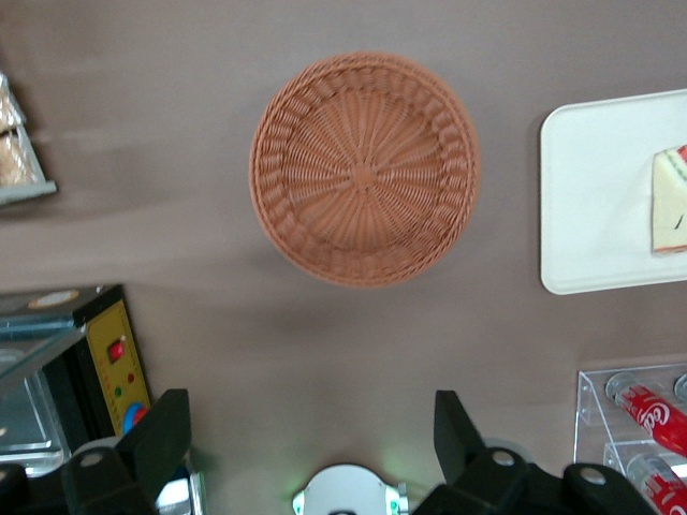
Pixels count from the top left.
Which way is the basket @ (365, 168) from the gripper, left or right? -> right
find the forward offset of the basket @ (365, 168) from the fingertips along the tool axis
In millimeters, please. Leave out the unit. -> 428
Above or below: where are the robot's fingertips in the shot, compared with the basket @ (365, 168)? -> below
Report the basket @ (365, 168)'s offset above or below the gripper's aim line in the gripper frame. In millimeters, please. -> up: 111
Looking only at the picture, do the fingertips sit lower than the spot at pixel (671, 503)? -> no
